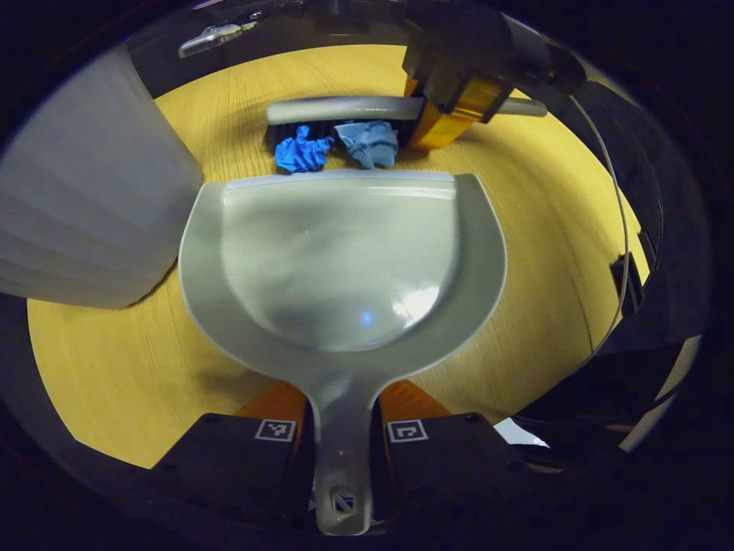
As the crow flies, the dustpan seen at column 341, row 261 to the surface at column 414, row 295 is 5.0 centimeters.
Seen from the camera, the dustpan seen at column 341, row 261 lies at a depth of 14.9 centimeters.
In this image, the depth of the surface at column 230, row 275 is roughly 13.8 centimeters.
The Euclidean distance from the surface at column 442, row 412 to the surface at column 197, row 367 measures 15.9 centimeters.
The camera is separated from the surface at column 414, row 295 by 14.8 centimeters.
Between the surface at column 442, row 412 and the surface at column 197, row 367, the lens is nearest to the surface at column 442, row 412.
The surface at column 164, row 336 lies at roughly 13.3 centimeters from the camera.
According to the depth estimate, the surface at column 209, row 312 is 11.4 centimeters from the camera.
